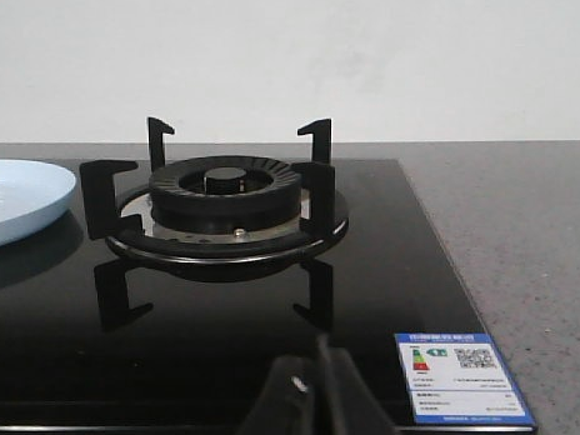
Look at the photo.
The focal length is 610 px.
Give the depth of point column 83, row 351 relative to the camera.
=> Its depth is about 291 millimetres.
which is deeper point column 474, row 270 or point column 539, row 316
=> The more distant is point column 474, row 270.
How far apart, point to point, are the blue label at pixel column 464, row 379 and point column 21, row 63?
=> About 620 millimetres.
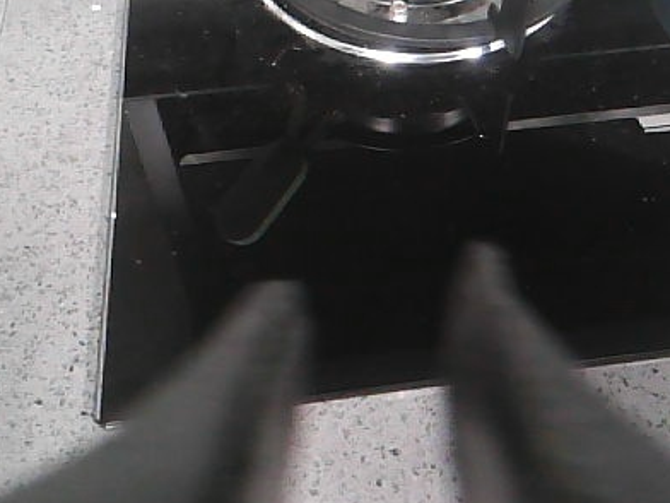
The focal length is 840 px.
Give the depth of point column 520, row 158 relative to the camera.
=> Its depth is about 355 millimetres.
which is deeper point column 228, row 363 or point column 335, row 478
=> The more distant is point column 335, row 478.
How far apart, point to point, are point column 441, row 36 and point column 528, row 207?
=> About 92 millimetres.
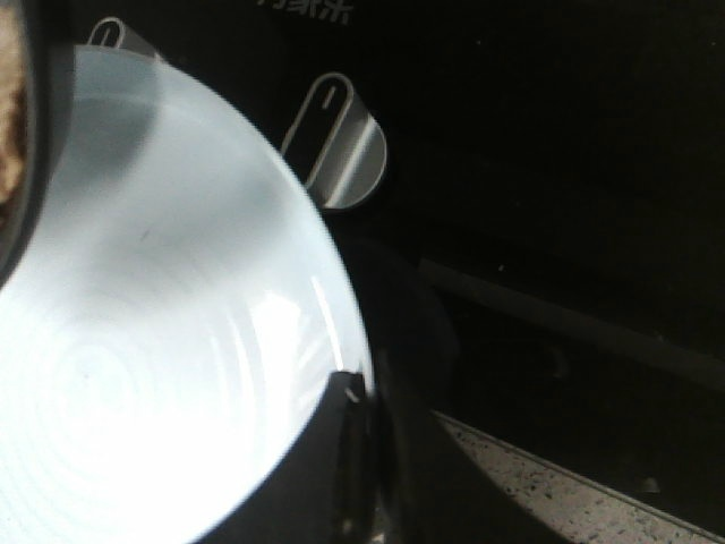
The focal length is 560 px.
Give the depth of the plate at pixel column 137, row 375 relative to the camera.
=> Its depth is about 153 millimetres.
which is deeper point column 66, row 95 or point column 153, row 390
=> The more distant is point column 153, row 390.
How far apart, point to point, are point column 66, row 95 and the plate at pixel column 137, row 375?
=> About 75 millimetres.
